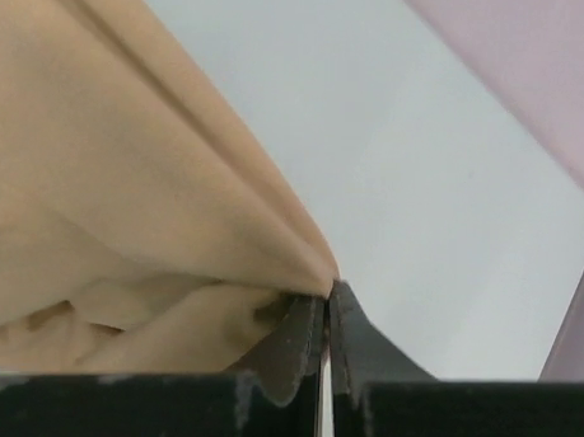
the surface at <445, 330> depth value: 19.4 inches
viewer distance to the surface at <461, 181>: 21.5 inches
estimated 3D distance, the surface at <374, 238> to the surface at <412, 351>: 4.6 inches
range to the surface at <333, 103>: 20.2 inches
